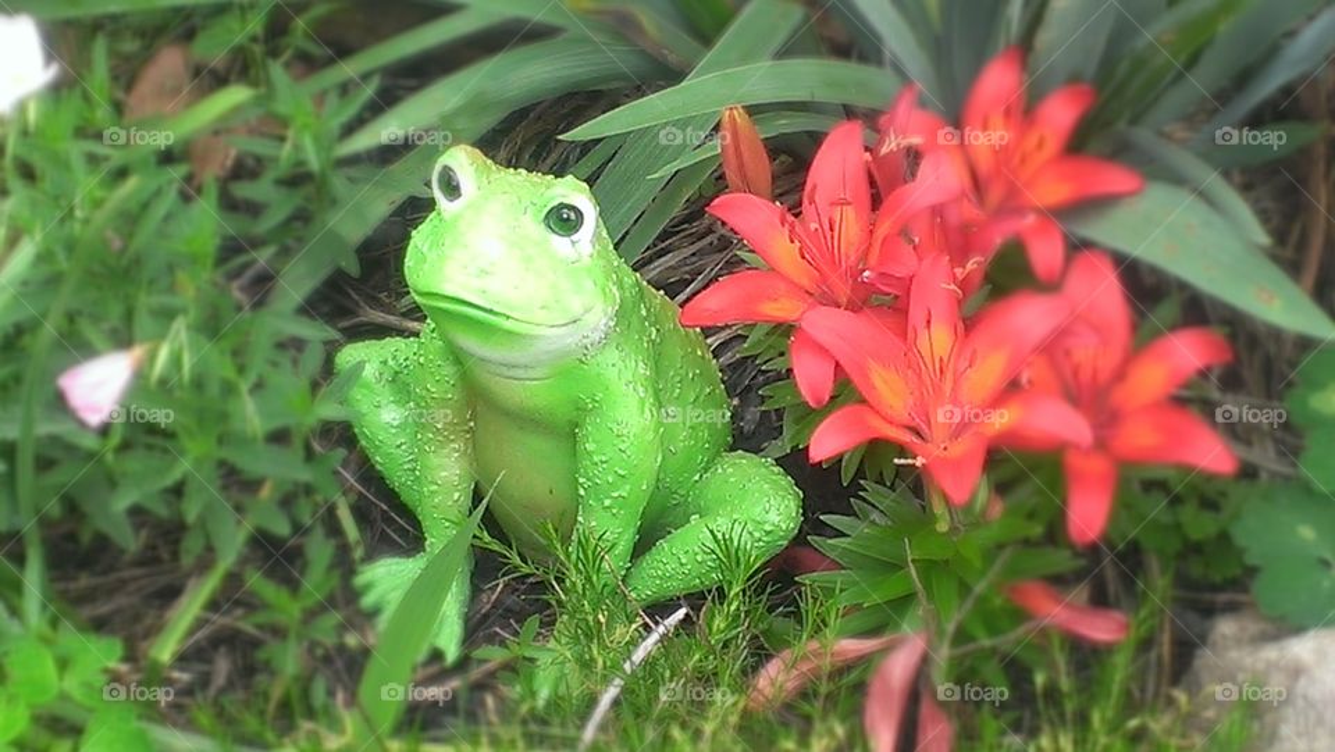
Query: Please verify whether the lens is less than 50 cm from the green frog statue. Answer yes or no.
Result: no
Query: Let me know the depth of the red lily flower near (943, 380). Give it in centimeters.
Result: around 101.1 cm
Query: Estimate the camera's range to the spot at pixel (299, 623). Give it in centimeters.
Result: around 111.4 cm
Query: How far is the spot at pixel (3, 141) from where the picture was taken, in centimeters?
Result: around 114.6 cm
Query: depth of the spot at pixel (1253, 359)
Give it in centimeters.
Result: around 107.6 cm
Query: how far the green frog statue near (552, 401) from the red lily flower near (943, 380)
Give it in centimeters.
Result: around 17.4 cm
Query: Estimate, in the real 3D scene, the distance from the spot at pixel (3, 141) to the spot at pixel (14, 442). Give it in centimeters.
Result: around 15.2 cm
